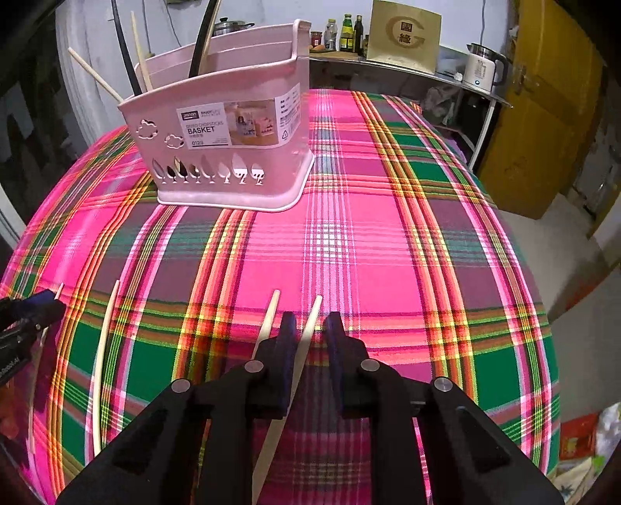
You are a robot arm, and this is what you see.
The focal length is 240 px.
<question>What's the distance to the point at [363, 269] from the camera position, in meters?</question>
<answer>Maybe 0.146 m.</answer>
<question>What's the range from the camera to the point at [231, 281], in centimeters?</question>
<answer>The camera is 14.2 cm from the point at [231, 281].</answer>
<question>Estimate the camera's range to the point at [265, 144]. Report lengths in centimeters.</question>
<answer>Somewhere near 13.8 cm.</answer>
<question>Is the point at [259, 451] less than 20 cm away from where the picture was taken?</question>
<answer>Yes</answer>
